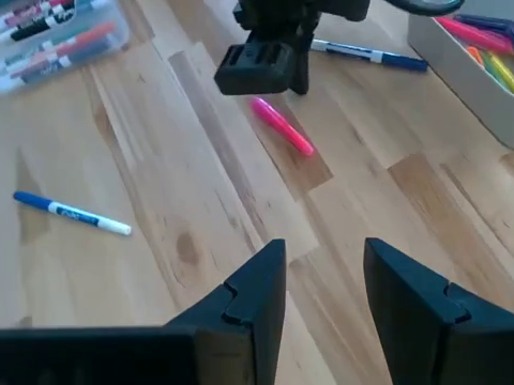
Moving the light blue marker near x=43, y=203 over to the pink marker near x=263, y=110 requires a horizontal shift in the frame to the right.
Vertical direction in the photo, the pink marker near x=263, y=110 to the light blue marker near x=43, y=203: down.
